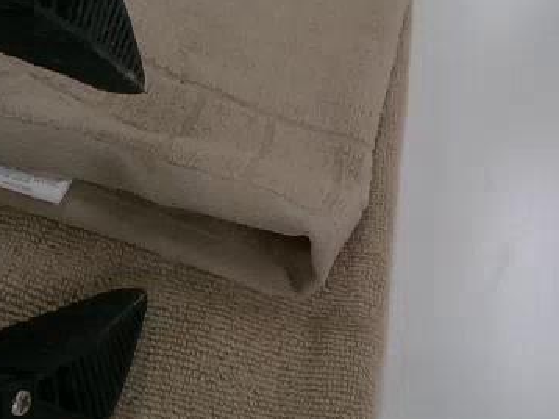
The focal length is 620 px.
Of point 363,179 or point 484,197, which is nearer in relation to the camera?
point 363,179

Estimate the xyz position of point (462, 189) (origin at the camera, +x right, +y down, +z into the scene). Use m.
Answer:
(0.091, -0.010, 0.295)

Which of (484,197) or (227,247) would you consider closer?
(227,247)

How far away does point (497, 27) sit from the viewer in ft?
1.234

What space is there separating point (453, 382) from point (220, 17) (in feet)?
0.620

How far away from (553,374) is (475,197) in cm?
9.0

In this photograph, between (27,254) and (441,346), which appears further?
(441,346)

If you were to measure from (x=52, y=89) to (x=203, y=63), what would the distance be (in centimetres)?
6.2

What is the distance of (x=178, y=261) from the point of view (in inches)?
8.76

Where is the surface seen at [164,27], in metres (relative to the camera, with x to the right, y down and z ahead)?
(-0.049, -0.079, 0.271)

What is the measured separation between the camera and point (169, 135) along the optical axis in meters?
0.238

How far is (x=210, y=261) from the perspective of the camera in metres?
0.222

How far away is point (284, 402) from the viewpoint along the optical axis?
0.688 feet

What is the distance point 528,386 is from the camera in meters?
0.250

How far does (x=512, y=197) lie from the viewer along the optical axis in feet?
0.996

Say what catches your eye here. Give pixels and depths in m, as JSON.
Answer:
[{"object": "little white tag", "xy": [21, 180], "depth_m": 0.215}]

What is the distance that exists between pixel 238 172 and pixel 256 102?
0.155ft

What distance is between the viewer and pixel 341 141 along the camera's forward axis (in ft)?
0.862
